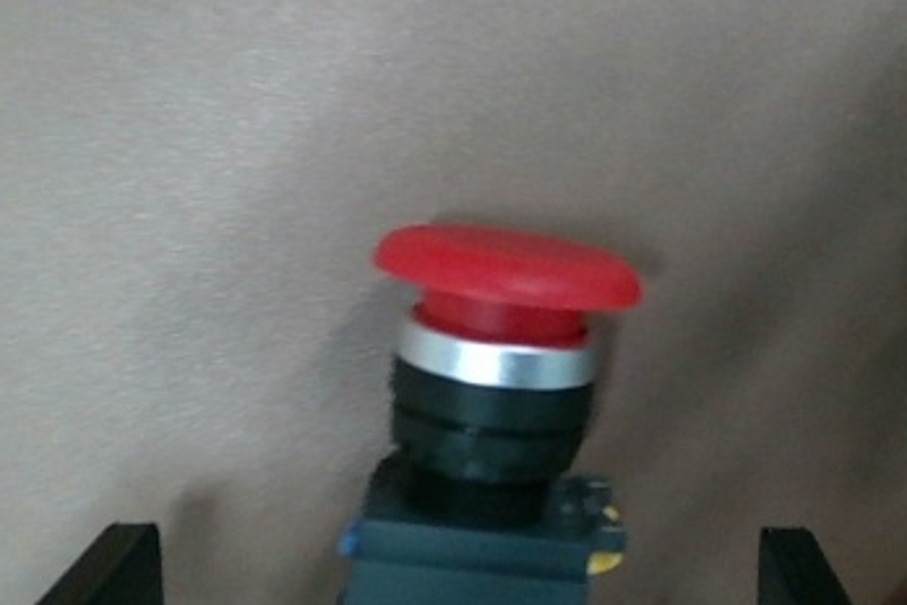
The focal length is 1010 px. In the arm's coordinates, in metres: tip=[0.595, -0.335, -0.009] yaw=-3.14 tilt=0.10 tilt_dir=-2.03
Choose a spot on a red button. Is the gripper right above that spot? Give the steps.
Red button: at (478, 507)
Spot straight below the gripper: (463, 549)
Offset right in the picture ≈ 0.003 m
Offset up in the picture ≈ 0.016 m
Picture right, in the arm's axes = (cos(yaw), sin(yaw)) = (cos(-3.14), sin(-3.14)) = (-1.000, -0.002)
Picture up, in the arm's axes = (-sin(yaw), cos(yaw)) = (0.002, -1.000)
Move = offset right × picture right + offset up × picture up = 0.003 × (-1.000, -0.002) + 0.016 × (0.002, -1.000) = (-0.003, -0.016) m
Target = tip + move = (0.595, -0.335) + (-0.003, -0.016) = (0.592, -0.351) m
Distance to move = √((-0.003)² + (-0.016)²) = 0.016 m
Lined up (within 0.02 m)? 0.016 < 0.02, so yes
